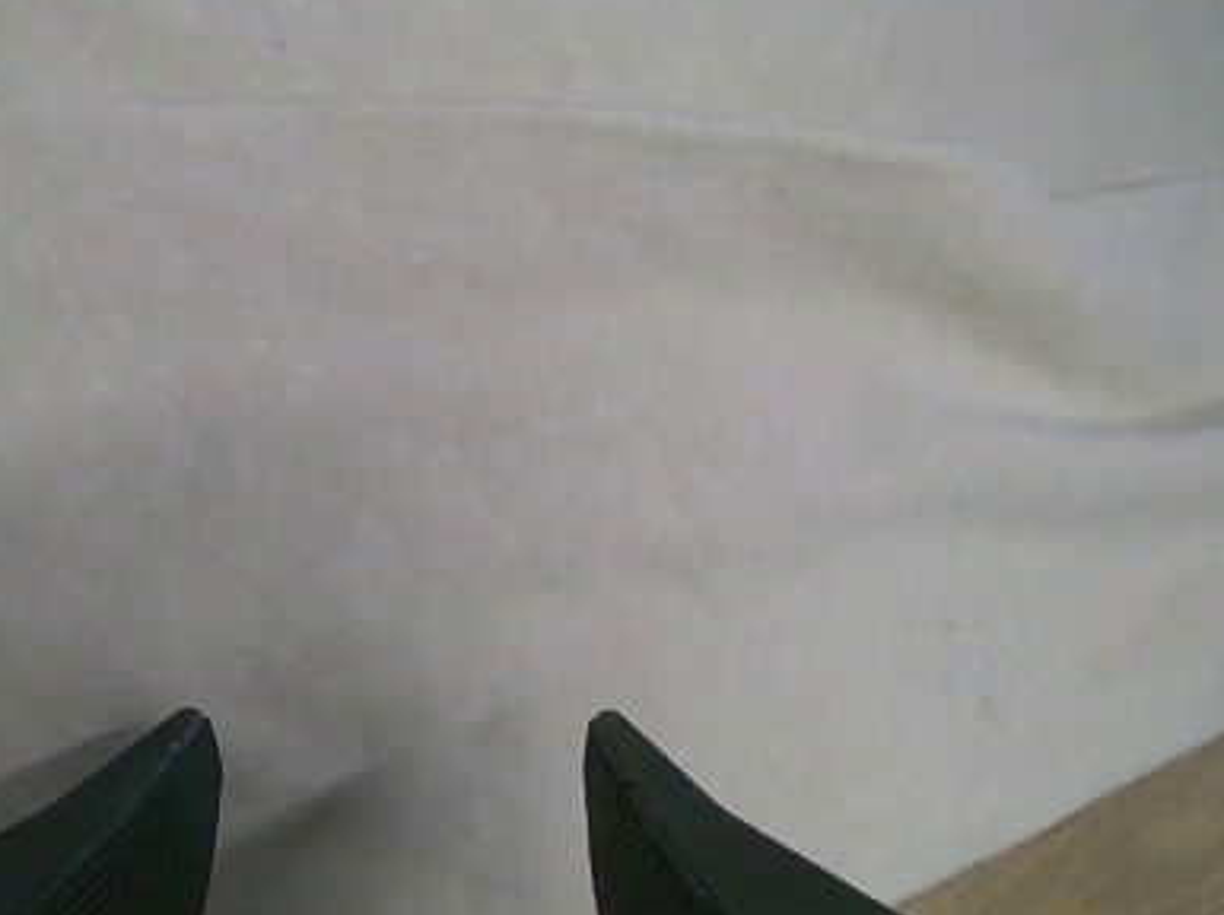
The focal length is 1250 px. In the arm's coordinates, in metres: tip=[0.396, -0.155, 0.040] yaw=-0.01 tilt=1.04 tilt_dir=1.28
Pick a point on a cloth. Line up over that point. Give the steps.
Cloth: at (398, 290)
Going straight down, the gripper lands at: (330, 738)
Offset right in the image ≈ 0.008 m
Offset up in the image ≈ 0.062 m
Image right, in the arm's axes = (cos(yaw), sin(yaw)) = (cos(-0.01), sin(-0.01)) = (1.000, -0.010)
Image up, in the arm's axes = (-sin(yaw), cos(yaw)) = (0.010, 1.000)
Move = offset right * image right + offset up * image up = 0.008 * (1.000, -0.010) + 0.062 * (0.010, 1.000) = (0.009, 0.062) m
Goal = tip + move = (0.396, -0.155) + (0.009, 0.062) = (0.405, -0.093) m
Length of the move = sqrt(0.009^2 + 0.062^2) = 0.063 m
Lined up before the move (within 0.02 m)? 0.063 >= 0.02, so no
